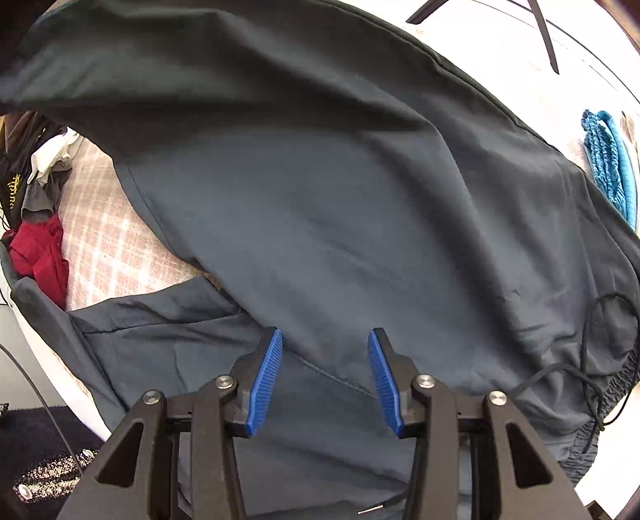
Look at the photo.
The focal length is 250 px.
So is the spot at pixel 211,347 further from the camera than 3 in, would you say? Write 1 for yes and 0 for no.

1

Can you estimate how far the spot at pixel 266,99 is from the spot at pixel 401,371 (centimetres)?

About 18 cm, straight-line.

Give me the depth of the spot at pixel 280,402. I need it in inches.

The spot at pixel 280,402 sits about 6 in away.

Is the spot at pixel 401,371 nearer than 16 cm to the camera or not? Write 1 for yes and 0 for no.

1

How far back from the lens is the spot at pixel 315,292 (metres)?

I'd estimate 0.14 m.

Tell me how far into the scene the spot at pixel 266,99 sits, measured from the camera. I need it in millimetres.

The depth is 153 mm.

